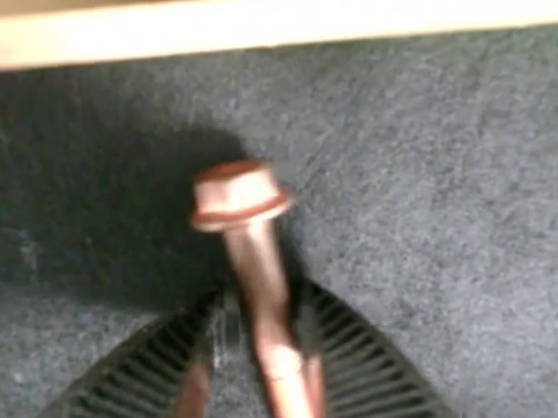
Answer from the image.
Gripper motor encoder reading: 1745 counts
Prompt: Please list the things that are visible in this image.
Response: Bolt, dark ribbed gripper fingers, pale strip, grey surface

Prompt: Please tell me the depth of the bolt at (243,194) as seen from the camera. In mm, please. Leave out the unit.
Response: 104

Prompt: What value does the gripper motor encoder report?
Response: The gripper motor encoder reports 1745 counts.

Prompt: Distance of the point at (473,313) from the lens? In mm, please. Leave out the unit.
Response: 122

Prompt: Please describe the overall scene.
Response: A copper-toned flanged bolt is seen against a dark grey, speckled surface, with its shank extending between two dark, ribbed gripper fingers. A pale strip runs along the top of the view, and a shadow falls across the left side. The image is somewhat blurred.

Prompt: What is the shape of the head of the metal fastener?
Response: The head appears hexagonal, with a round flange beneath it.

